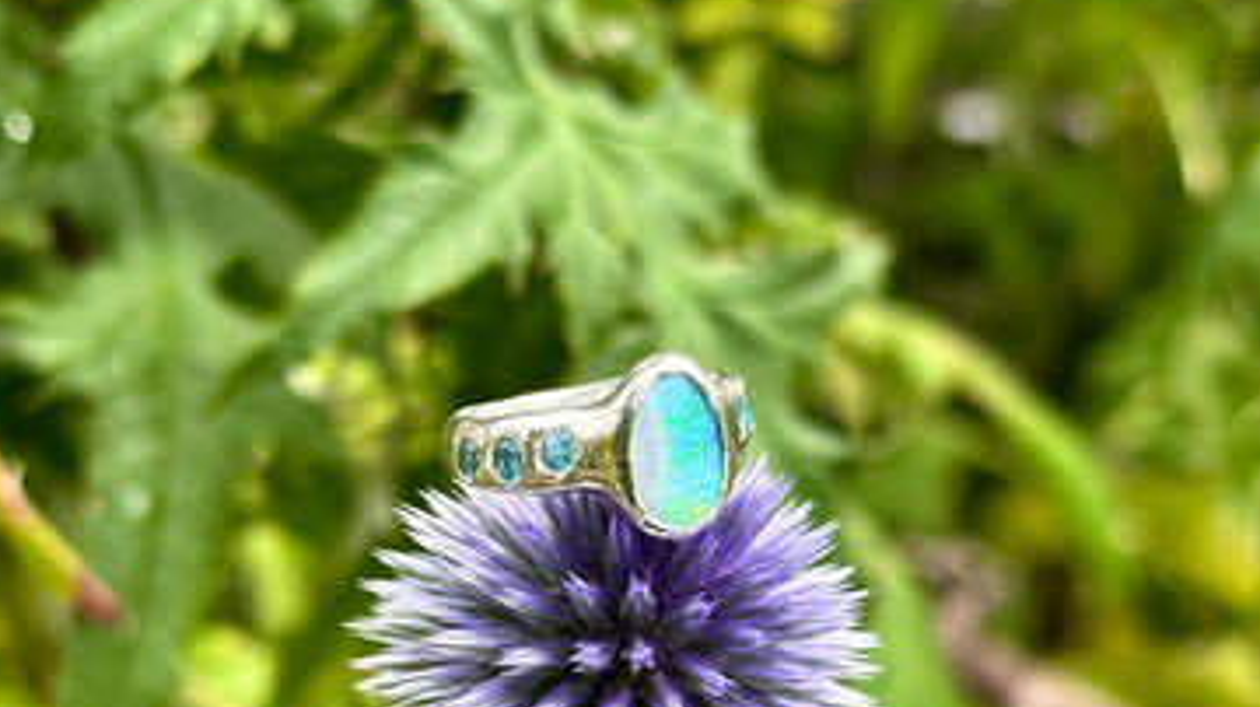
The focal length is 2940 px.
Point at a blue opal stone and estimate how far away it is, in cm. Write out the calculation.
Pixel: (677, 453)
Endpoints: (673, 372), (680, 530)
Size in the image = √((680 - 673)² + (530 - 372)²) = 158 px
Actual size ≈ 1.1 cm
Depth = focal length · actual size / size in the image = 2940 · 1.1 / 158 = 20.5 cm
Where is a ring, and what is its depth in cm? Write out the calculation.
Pixel: (614, 442)
Endpoints: (446, 446), (747, 439)
Size in the image = √((747 - 446)² + (446 - 439)²) = 301 px
Actual size ≈ 2.1 cm
Depth = focal length · actual size / size in the image = 2940 · 2.1 / 301 = 20.5 cm
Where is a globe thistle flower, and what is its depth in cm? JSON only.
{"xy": [617, 691], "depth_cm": 20.7}
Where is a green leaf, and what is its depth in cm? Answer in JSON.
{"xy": [141, 519], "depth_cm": 32.4}
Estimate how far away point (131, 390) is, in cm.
33.6
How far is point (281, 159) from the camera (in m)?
0.370
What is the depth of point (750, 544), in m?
0.212
